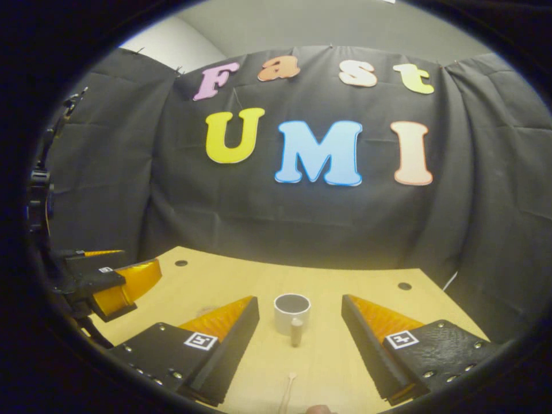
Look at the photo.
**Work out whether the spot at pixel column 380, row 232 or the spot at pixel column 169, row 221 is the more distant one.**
The more distant is the spot at pixel column 169, row 221.

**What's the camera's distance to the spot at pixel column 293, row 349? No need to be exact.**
Maybe 0.28 metres.

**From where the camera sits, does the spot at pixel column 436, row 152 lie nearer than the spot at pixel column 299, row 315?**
No.

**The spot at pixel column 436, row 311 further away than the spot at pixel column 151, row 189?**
No.

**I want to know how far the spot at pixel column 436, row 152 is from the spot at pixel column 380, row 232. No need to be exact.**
~0.48 metres

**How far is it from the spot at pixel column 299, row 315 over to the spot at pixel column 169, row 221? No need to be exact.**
Close to 0.89 metres.

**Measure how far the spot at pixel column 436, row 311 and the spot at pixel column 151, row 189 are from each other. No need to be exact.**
Estimated: 1.43 metres.

